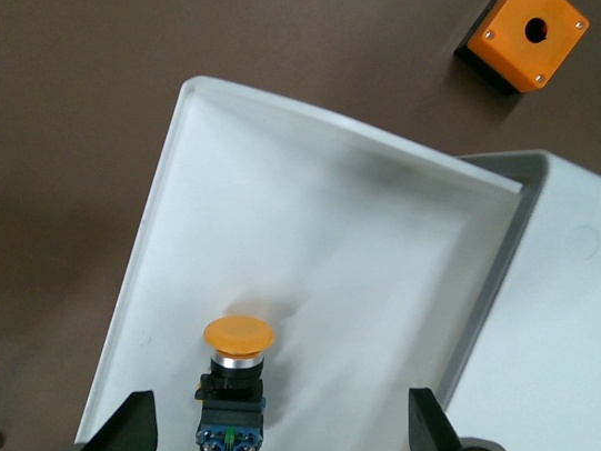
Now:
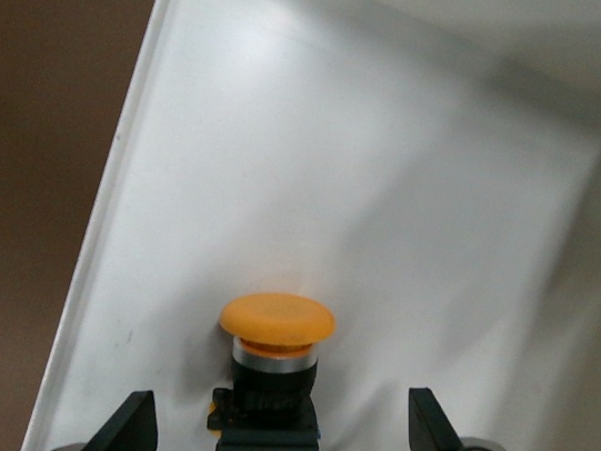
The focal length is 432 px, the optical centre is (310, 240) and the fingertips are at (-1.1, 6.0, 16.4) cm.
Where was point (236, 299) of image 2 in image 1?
[214, 320]
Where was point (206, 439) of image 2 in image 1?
[196, 404]
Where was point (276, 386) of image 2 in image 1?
[235, 375]
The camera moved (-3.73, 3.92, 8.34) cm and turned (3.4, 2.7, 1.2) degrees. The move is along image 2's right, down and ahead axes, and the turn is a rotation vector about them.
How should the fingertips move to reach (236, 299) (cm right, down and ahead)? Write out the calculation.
Match in image 1: (214, 320)
Lens distortion: small
Corrected for the turn = (214, 320) rotated by (-3.4, -2.7, -1.2) degrees = (193, 350)
Shift in y = 350 - 299 = 51 px
Pixels from centre = 350 - 240 = 110 px
Depth = (focal length * move down - pixels from centre * move ahead) / shift = (432 * 3.92 - 110 * 8.34) / 51 = (1693.44 - 917.4) / 51 = 776.04 / 51 = 15.2 cm
Right of the camera = (x - centre x) * depth / focal length = (236 - 310) * 15.2 / 432 = -2.6 cm
Down from the camera = (y - centre y) * depth / focal length = (299 - 240) * 15.2 / 432 = 2.1 cm
Offset = (right, down, depth) - fingertips = (-2.6, 2.1, 15.2) - (-1.1, 6.0, 16.4) = (-1.5, -3.9, -1.2) cm
Would closing now pinch that exact spot? no
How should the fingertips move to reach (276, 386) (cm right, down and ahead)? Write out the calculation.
Match in image 1: (235, 375)
Lens distortion: small
Corrected for the turn = (235, 375) rotated by (-3.4, -2.7, -1.2) degrees = (215, 407)
Shift in x = 215 - 276 = -61 px
Pixels from centre = 215 - 310 = -95 px
Depth = (focal length * move right - pixels from centre * move ahead) / shift = (432 * (-3.73) - (-95) * 8.34) / (-61) = (-1611.36 - (-792.3)) / (-61) = -819.06 / (-61) = 13.4 cm
Right of the camera = (x - centre x) * depth / focal length = (276 - 310) * 13.4 / 432 = -1.1 cm
Down from the camera = (y - centre y) * depth / focal length = (386 - 240) * 13.4 / 432 = 4.5 cm
Offset = (right, down, depth) - fingertips = (-1.1, 4.5, 13.4) - (-1.1, 6.0, 16.4) = (0.0, -1.5, -3.0) cm
Would closing now pinch that exact spot? maybe
